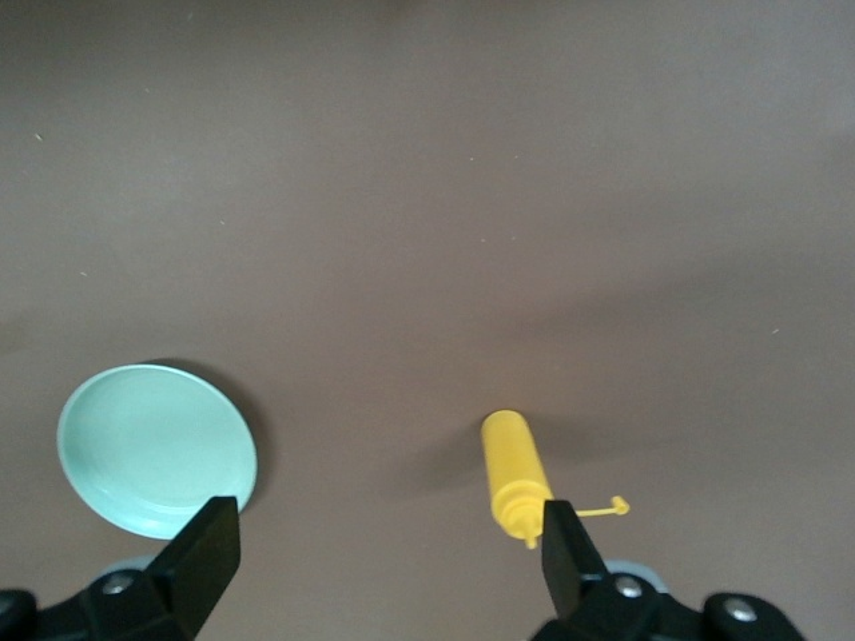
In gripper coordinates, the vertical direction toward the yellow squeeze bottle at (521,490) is down.
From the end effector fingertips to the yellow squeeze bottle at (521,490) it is 26.0 centimeters.
